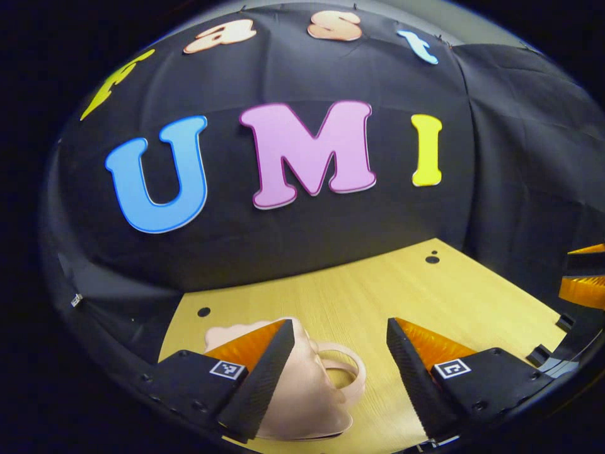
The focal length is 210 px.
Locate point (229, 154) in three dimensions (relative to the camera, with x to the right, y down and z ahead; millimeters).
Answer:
(-204, -214, 489)

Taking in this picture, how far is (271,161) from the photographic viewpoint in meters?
0.52

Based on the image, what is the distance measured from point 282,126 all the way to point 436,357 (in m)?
0.58

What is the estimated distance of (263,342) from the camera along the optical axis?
0.12m

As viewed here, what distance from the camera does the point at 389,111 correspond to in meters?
0.50

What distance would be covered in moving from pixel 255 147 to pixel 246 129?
6.6 centimetres

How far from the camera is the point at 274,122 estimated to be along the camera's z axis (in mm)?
473

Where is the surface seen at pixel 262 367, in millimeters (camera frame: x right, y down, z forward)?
(-28, 87, 85)

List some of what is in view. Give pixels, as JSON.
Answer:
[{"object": "looped handle", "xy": [346, 372]}]

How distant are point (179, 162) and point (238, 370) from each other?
1.787 ft

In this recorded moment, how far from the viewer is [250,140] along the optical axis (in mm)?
486

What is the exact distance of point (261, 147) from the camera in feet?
1.63

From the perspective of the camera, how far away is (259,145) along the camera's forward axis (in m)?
0.49

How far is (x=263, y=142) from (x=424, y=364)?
56.6cm

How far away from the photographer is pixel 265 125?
1.551ft
